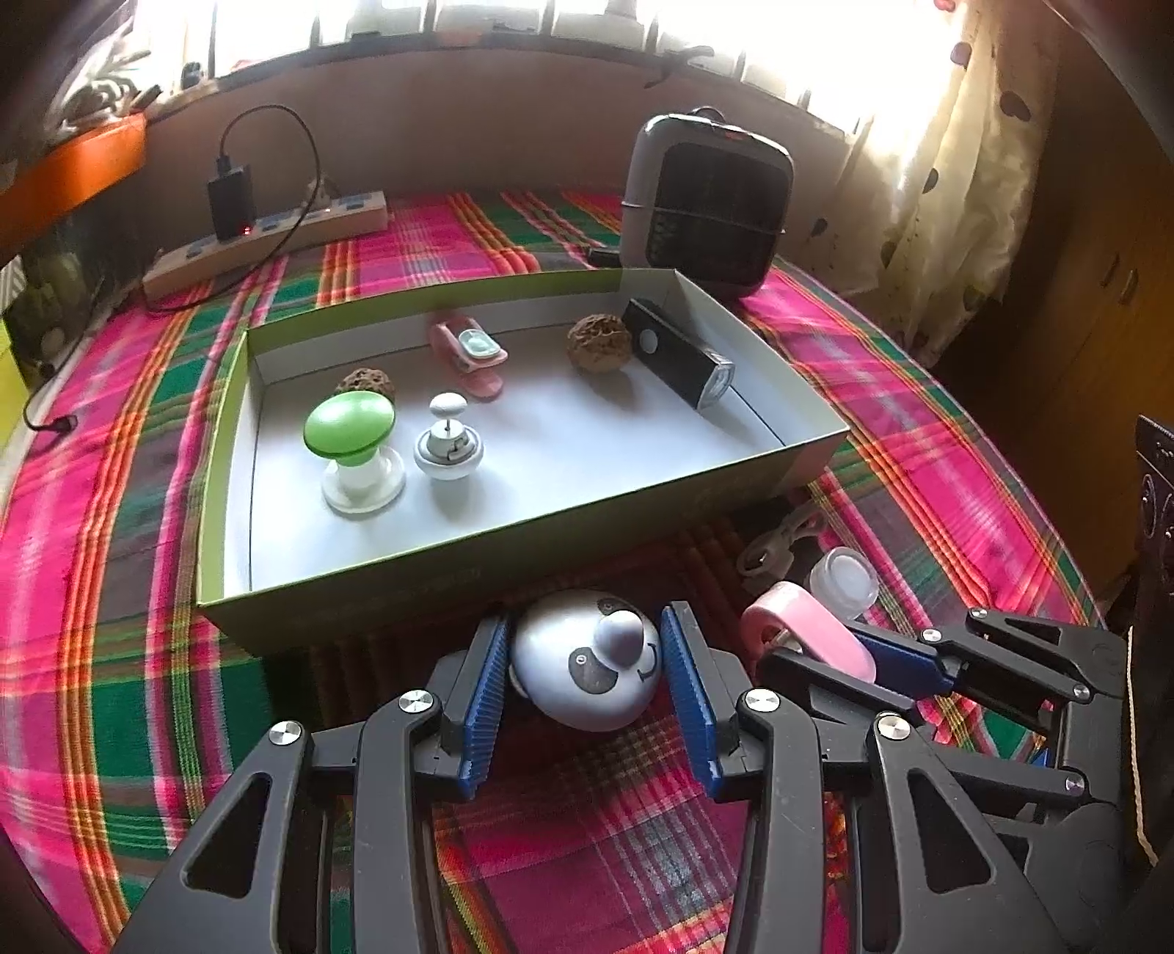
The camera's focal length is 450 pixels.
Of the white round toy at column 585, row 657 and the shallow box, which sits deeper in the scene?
The shallow box.
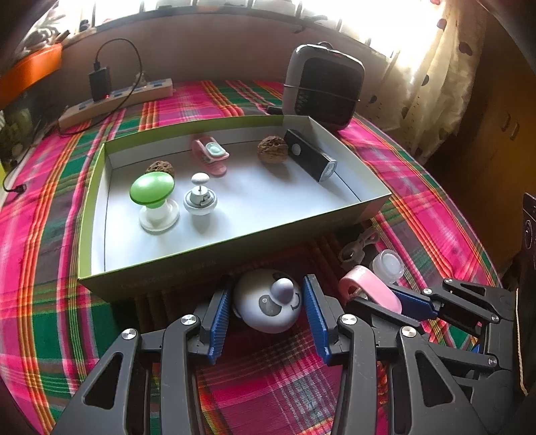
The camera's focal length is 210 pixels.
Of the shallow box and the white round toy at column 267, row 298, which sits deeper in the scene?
The shallow box.
